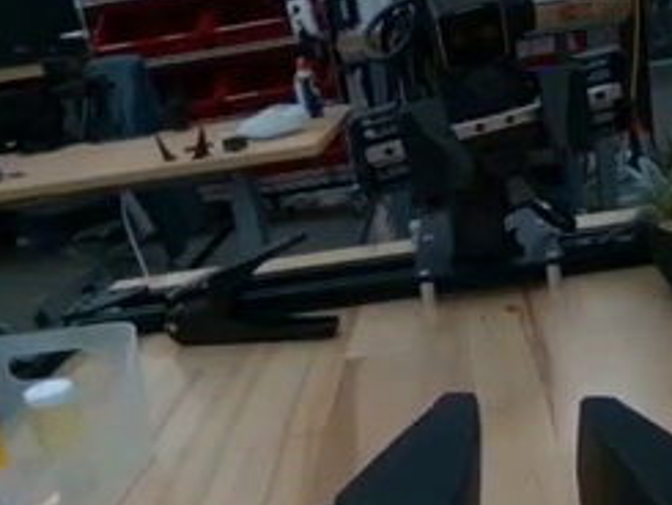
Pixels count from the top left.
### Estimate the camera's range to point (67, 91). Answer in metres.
Roughly 3.428 meters.

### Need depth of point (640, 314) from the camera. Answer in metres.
Roughly 0.638 meters.

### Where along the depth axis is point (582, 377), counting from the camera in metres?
Roughly 0.556 meters.

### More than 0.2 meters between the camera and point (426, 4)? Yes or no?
Yes.

